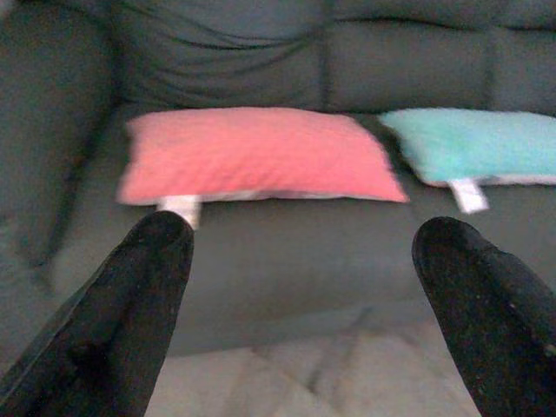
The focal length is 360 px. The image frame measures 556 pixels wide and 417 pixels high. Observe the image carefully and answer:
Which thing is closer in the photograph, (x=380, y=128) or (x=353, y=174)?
(x=353, y=174)

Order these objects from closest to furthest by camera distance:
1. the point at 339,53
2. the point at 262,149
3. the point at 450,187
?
the point at 262,149 → the point at 450,187 → the point at 339,53

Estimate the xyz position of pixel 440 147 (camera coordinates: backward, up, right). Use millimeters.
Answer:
(-657, 114, 297)

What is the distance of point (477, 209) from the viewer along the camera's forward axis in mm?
634

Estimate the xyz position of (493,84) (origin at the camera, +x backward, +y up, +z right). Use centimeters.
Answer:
(-103.9, 36.5, 62.9)

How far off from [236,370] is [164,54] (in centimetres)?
72.4

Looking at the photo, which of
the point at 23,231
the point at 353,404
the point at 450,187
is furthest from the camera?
the point at 353,404

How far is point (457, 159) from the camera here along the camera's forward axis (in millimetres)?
645

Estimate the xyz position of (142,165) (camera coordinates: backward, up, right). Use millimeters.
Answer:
(-474, 57, -185)

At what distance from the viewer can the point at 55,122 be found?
20.00 inches

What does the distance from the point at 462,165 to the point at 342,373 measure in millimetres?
530

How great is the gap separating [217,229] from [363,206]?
0.793ft

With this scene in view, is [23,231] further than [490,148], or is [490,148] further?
[490,148]

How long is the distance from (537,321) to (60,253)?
19.82 inches

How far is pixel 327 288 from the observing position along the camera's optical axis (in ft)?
1.836

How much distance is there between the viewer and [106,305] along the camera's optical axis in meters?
0.062

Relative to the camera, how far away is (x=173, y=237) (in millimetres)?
85

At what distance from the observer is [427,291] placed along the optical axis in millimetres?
94

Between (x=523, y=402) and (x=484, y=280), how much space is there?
0.022 m

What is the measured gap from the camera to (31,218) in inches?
16.08

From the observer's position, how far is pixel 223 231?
0.505 metres

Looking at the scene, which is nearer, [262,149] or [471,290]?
[471,290]

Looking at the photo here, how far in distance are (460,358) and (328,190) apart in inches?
18.81
